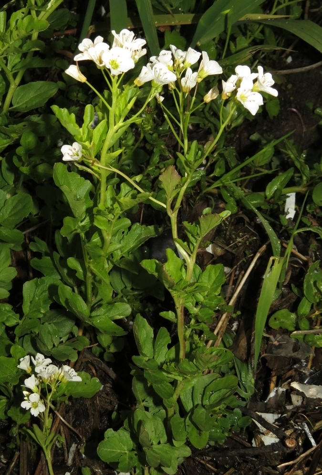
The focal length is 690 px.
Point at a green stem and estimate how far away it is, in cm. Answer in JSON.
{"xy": [88, 271], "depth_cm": 30.2}
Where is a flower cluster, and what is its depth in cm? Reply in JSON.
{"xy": [176, 69], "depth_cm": 28.2}
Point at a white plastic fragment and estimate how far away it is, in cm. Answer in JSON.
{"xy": [266, 432], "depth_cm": 36.0}
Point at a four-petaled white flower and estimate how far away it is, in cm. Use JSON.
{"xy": [249, 96], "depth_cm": 27.2}
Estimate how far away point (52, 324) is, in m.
0.342
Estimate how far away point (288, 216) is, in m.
0.422
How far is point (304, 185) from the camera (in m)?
0.409
